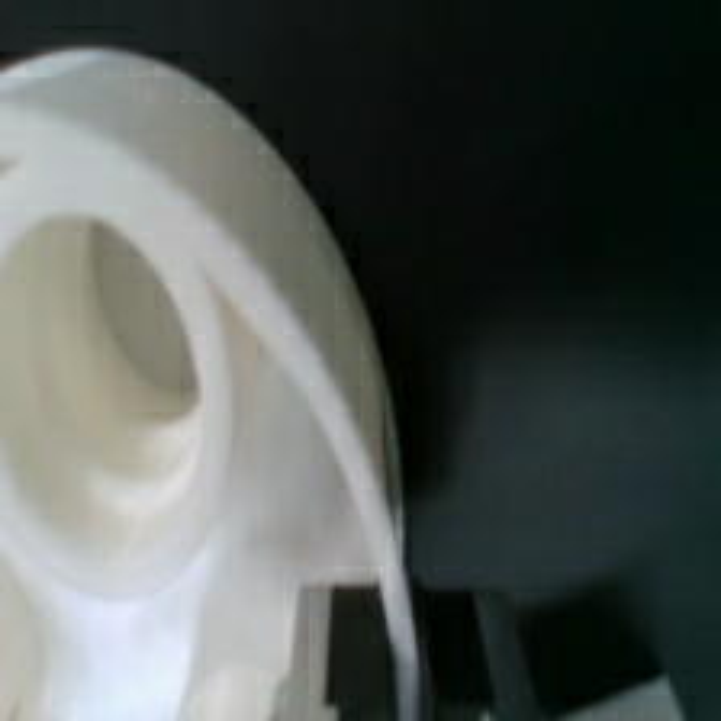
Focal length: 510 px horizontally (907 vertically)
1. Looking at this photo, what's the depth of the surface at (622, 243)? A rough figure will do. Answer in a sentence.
Relative to the camera, the surface at (622, 243) sits at a depth of 90mm.
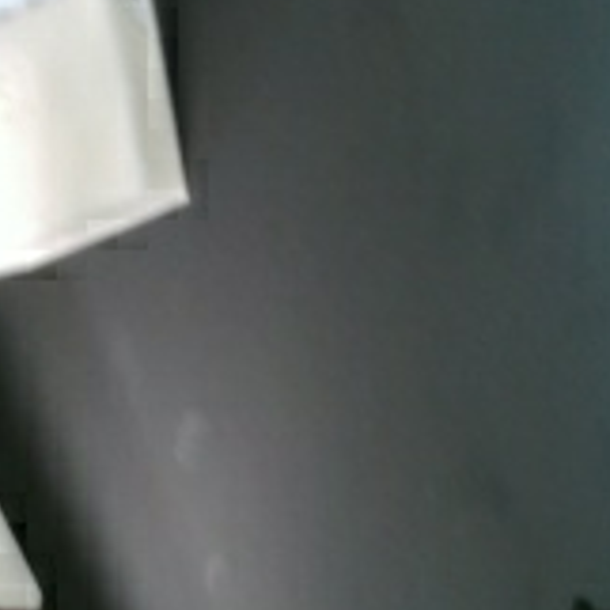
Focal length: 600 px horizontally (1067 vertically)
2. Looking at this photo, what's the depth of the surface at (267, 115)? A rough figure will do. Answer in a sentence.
Relative to the camera, the surface at (267, 115) sits at a depth of 124mm.
